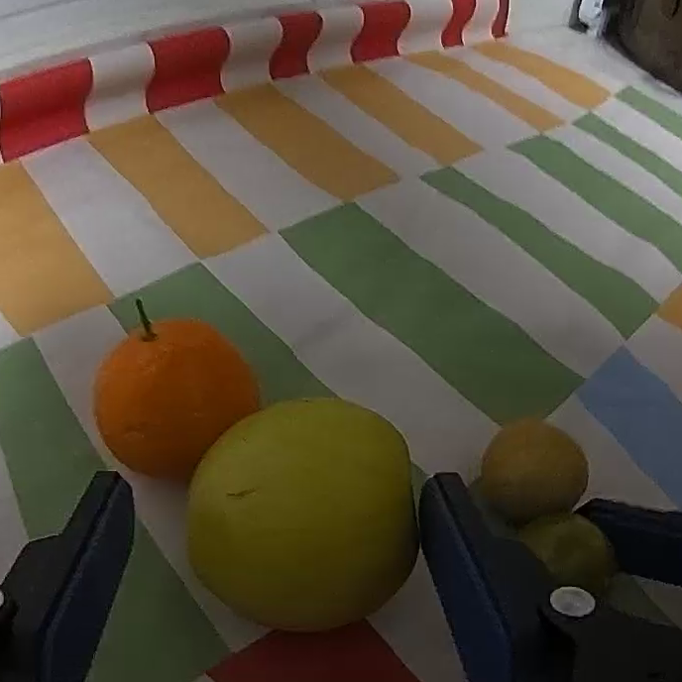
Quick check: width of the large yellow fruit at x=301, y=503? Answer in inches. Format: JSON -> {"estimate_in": 1.7}
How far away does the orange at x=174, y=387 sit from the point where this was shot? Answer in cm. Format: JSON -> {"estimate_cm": 13.5}
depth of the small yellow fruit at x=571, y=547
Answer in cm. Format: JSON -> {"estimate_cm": 12.0}
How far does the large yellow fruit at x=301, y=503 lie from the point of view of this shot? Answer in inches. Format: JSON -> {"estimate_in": 4.1}
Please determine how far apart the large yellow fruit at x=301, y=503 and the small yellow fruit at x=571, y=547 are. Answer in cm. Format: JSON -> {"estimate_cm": 6.7}
